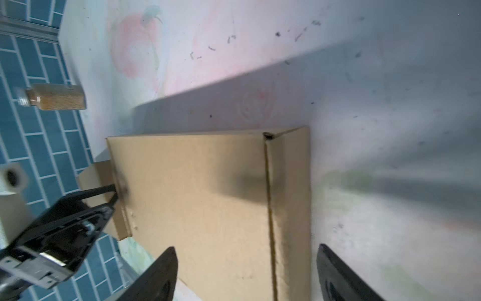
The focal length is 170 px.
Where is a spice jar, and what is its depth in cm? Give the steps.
Pixel: (50, 96)
Opposite edges: (51, 84), (51, 109)
Size in the image = 109 - 84 = 25 px
Actual size ~ 6.0 cm
Depth = focal length * actual size / size in the image = 170 * 6.0 / 25 = 40.8 cm
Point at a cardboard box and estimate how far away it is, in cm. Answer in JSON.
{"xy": [214, 192], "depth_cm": 12.5}
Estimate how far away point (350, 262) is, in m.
0.128
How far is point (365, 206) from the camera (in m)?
0.115
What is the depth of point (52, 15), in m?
0.485
